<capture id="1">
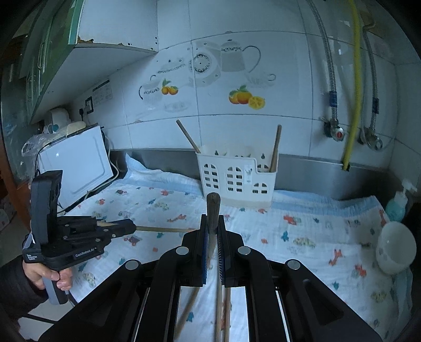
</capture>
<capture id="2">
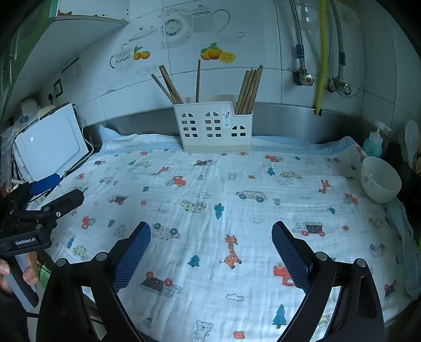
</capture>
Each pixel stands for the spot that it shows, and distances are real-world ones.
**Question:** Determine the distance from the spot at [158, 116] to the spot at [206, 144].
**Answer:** Roughly 209 mm in a straight line.

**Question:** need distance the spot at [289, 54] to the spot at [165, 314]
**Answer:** Around 616 mm.

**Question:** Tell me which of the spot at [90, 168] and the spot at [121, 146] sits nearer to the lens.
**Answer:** The spot at [90, 168] is the nearer one.

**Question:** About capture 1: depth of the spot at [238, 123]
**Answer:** 432 mm or so.

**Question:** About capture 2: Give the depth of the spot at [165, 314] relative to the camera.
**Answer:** 141 mm or so.

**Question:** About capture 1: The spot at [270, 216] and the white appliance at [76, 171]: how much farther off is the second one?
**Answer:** 101 mm.

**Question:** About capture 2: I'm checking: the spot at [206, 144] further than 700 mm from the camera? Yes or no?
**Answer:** No

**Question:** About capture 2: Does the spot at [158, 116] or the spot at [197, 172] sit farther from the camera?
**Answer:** The spot at [158, 116], by depth.

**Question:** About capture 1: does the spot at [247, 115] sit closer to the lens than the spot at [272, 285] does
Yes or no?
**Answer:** No

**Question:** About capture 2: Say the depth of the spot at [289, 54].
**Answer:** The spot at [289, 54] sits about 316 mm away.

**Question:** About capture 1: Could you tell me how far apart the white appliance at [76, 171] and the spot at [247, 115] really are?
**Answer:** approx 637 mm

